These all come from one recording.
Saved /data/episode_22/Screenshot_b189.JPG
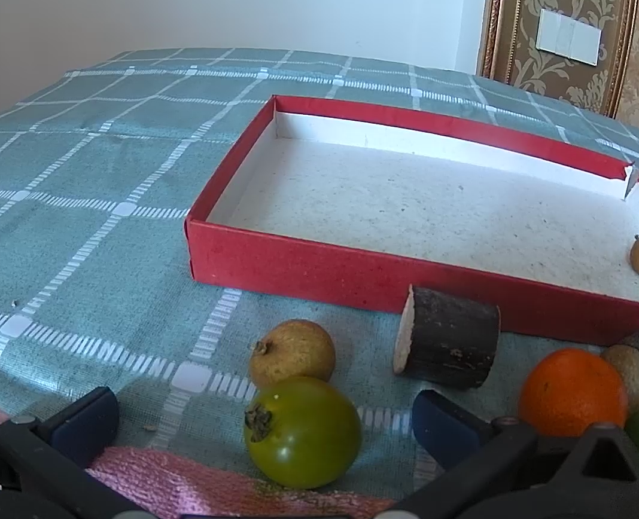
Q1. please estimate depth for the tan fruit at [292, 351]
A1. ~0.146 m.

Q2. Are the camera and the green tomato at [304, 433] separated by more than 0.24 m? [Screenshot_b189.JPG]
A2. No.

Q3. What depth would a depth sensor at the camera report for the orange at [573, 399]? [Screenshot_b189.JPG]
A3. ~0.127 m.

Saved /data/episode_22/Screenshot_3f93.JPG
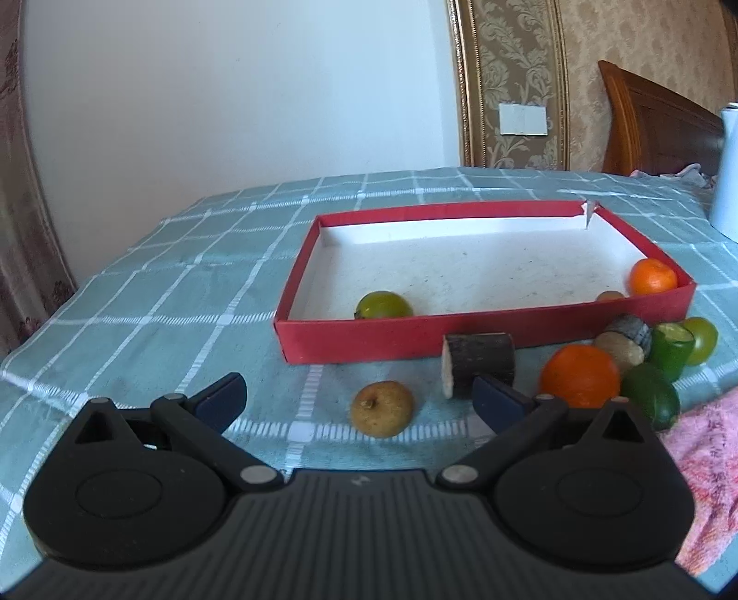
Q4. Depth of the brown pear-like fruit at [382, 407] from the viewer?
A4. ~0.149 m.

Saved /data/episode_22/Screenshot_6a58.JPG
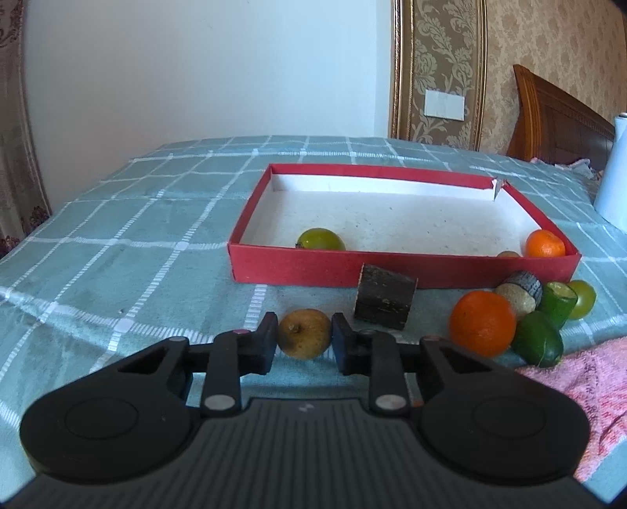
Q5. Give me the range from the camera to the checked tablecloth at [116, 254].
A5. ~0.243 m.

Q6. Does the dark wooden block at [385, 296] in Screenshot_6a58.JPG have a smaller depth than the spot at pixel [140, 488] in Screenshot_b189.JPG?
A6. No.

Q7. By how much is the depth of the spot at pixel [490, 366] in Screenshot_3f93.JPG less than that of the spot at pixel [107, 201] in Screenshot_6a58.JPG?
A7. 0.197 m.

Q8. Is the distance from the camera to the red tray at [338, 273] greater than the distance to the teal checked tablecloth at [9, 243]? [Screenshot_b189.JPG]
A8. No.

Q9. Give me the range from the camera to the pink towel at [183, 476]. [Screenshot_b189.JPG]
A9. ~0.114 m.

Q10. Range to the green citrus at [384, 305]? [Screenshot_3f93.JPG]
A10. ~0.201 m.

